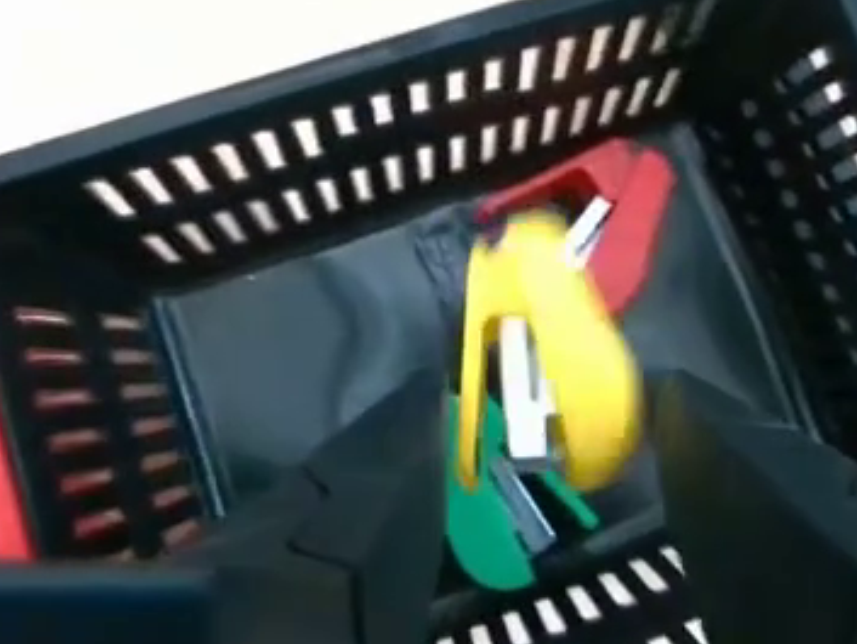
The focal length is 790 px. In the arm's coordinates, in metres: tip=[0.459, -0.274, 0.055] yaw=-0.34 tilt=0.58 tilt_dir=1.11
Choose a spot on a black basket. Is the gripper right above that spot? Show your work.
Black basket: at (853, 200)
Spot straight below the gripper: (512, 419)
Gap right in the picture ≈ 0.060 m
Gap up in the picture ≈ 0.038 m
Picture right, in the arm's axes = (cos(yaw), sin(yaw)) = (cos(-0.34), sin(-0.34)) = (0.943, -0.333)
Picture up, in the arm's axes = (-sin(yaw), cos(yaw)) = (0.333, 0.943)
Move = gap right * picture right + gap up * picture up = 0.060 * (0.943, -0.333) + 0.038 * (0.333, 0.943) = (0.069, 0.016) m
New position = tip + move = (0.459, -0.274) + (0.069, 0.016) = (0.528, -0.258) m
Distance to move = sqrt(0.069^2 + 0.016^2) = 0.071 m
Lined up (within 0.02 m)? 0.071 >= 0.02, so no
